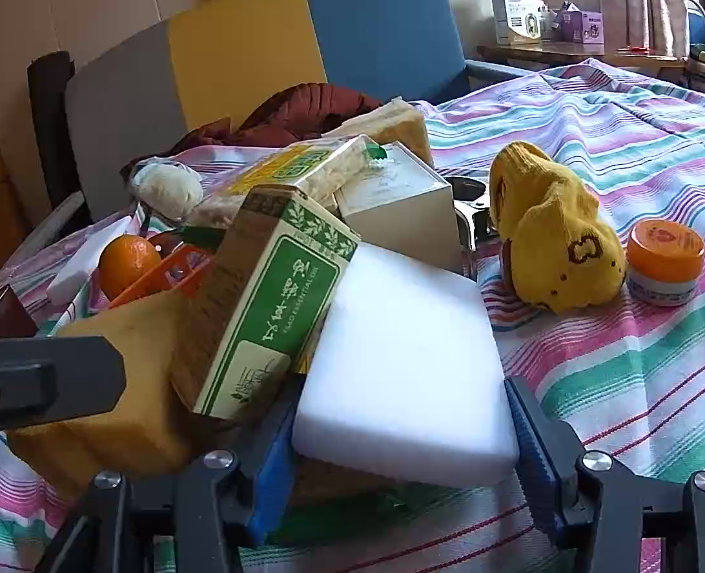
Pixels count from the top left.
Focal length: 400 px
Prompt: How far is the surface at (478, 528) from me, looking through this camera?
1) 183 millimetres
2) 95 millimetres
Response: 2

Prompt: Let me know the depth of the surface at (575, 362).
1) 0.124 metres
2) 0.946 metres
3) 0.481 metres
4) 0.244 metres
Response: 1

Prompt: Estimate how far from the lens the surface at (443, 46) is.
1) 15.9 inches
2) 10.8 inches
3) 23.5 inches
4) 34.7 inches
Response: 4

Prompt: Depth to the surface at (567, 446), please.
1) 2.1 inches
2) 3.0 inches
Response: 2

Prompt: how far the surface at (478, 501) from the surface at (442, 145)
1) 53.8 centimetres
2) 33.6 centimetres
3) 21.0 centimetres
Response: 2

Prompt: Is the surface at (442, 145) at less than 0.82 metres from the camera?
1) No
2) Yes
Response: 2

